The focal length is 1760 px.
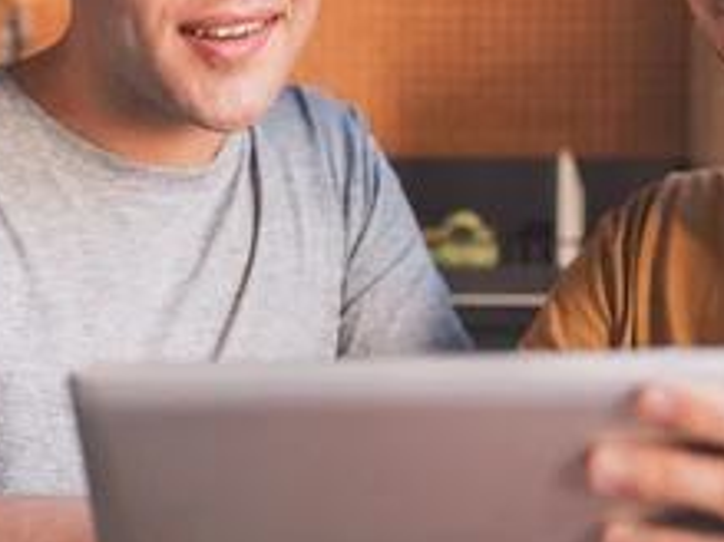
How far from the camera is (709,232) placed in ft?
4.59

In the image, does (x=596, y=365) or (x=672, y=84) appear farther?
(x=672, y=84)

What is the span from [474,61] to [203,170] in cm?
178

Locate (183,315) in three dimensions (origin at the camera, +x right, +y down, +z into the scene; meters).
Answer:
(-0.15, 0.04, 1.52)

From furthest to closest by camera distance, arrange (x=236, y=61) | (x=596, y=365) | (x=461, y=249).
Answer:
1. (x=461, y=249)
2. (x=236, y=61)
3. (x=596, y=365)

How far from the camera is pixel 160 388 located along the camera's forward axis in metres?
0.65

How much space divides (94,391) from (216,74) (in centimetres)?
82

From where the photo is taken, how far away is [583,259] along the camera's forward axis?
4.84 feet

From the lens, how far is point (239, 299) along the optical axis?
1.55 meters

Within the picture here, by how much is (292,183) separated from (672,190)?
362mm

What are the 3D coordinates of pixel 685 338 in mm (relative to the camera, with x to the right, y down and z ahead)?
(251, 52, 1362)

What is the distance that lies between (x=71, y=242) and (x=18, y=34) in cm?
188

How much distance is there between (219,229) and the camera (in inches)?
61.4

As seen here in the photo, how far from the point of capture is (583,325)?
1435 millimetres

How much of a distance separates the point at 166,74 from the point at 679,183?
17.2 inches

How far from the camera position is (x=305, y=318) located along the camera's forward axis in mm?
1581

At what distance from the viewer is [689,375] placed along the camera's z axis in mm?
623

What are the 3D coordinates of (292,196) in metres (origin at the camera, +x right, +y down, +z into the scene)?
(-0.06, -0.07, 1.61)

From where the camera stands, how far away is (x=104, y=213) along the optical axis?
152cm

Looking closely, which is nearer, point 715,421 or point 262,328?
point 715,421

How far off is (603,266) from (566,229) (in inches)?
58.8

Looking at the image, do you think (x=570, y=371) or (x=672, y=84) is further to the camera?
(x=672, y=84)

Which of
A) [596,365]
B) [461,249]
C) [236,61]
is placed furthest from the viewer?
[461,249]
